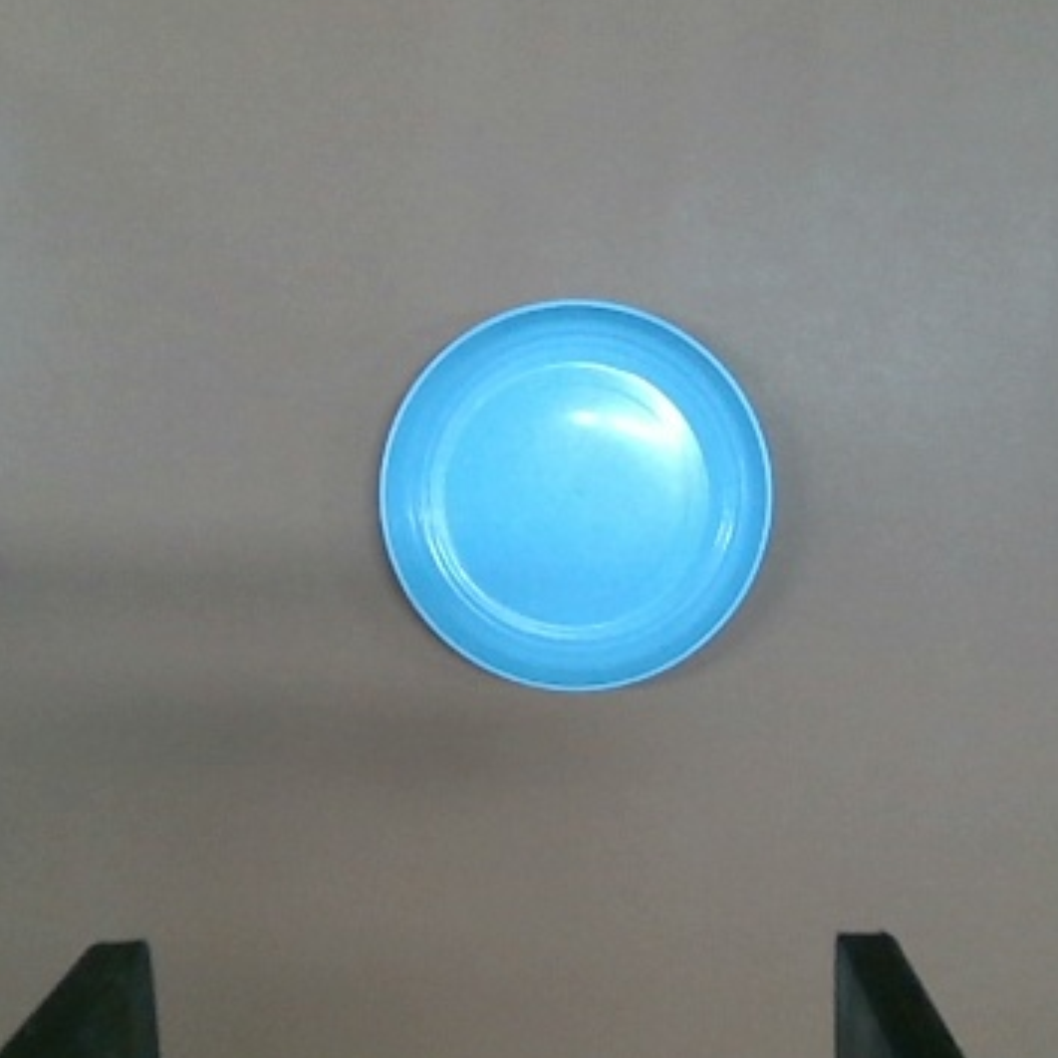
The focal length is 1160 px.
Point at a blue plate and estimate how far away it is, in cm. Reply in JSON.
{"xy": [572, 494], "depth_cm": 60.3}
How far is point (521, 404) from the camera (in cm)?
59.9
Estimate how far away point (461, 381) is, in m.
0.591
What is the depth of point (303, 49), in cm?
59.3
